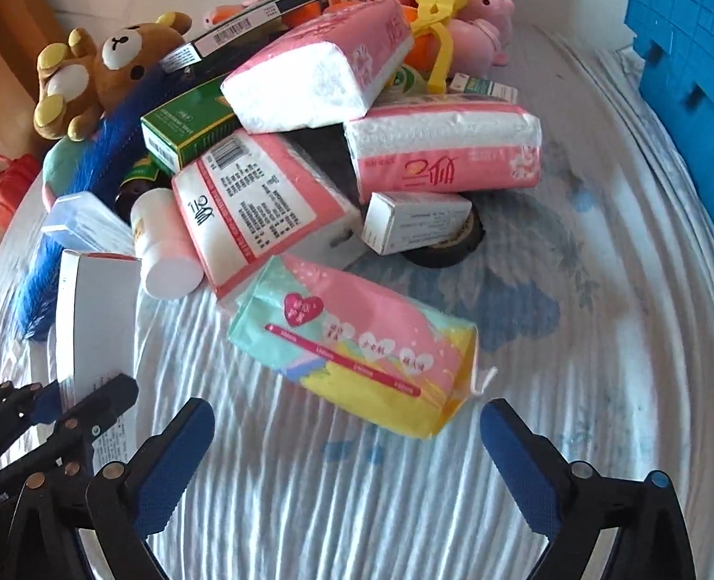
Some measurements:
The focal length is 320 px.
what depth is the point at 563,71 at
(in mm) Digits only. 288
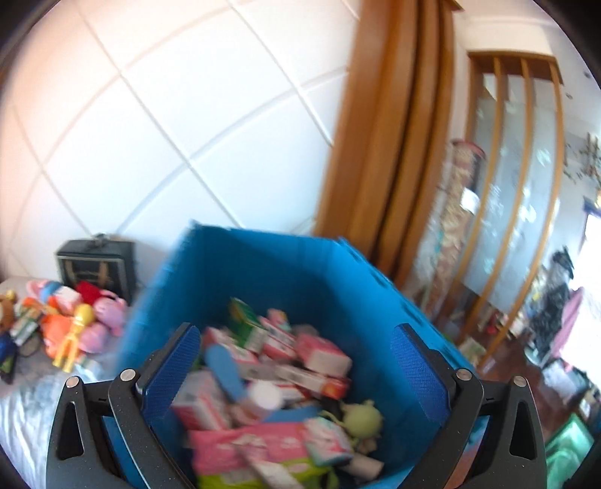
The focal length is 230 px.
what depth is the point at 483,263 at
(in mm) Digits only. 958
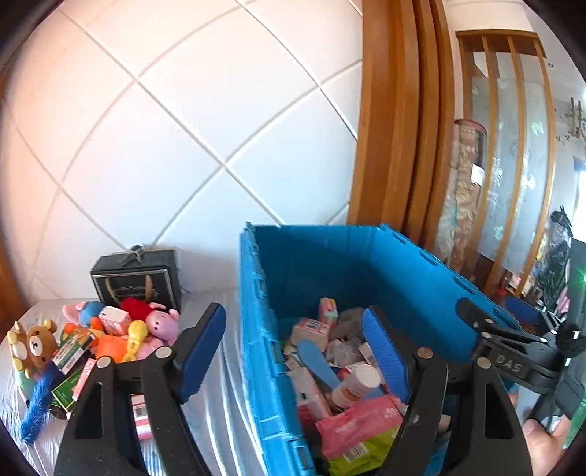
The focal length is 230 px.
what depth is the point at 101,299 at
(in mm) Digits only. 493
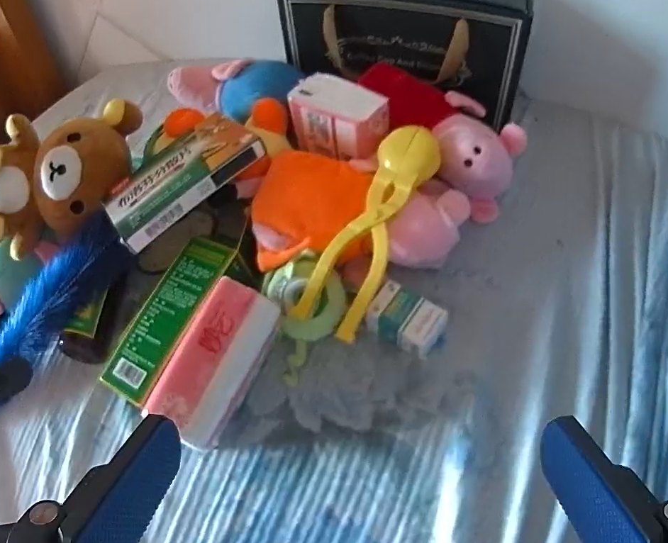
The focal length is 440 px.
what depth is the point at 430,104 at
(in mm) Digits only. 398
